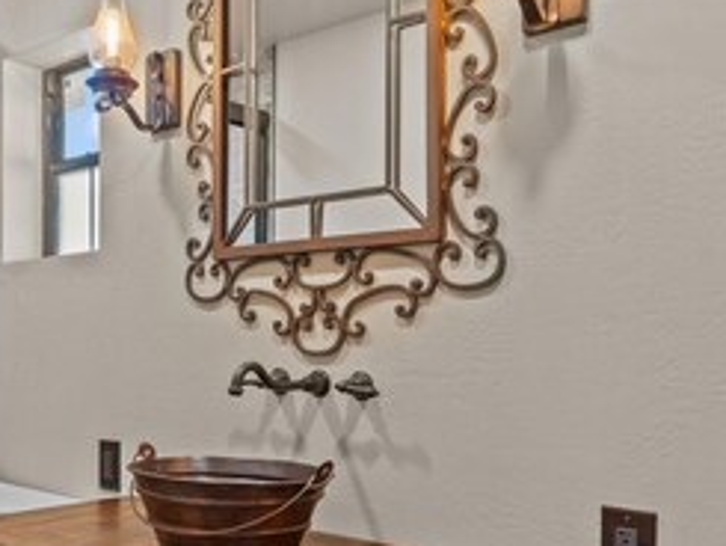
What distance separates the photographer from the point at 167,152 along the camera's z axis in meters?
2.03

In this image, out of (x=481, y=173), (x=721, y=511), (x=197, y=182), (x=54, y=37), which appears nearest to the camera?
(x=721, y=511)

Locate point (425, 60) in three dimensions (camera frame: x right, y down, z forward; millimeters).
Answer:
(100, -375, 1615)

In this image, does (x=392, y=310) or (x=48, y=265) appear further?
(x=48, y=265)

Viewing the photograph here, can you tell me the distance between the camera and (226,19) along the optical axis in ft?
6.26

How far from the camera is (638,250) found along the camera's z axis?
139cm

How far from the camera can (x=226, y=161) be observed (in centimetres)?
188

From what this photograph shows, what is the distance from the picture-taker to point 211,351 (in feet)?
6.22

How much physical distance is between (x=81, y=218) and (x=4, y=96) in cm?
47

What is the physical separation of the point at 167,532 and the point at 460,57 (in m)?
0.97

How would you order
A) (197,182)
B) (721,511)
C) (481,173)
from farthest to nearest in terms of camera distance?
(197,182), (481,173), (721,511)

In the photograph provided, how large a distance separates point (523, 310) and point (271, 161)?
0.64 meters

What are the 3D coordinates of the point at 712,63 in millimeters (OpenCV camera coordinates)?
(495, -298, 1362)

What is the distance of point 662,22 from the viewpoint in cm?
141

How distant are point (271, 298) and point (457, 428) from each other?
0.49 meters

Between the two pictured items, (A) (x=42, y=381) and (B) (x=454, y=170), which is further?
(A) (x=42, y=381)

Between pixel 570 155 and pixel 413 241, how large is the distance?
301 mm

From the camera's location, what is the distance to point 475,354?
60.3 inches

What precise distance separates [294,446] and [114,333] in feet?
2.08

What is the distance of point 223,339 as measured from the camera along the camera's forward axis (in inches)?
73.8

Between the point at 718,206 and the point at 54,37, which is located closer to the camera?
the point at 718,206

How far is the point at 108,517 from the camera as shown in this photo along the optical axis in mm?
1740

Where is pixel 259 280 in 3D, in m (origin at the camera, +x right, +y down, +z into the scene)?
(-0.23, 0.02, 1.82)
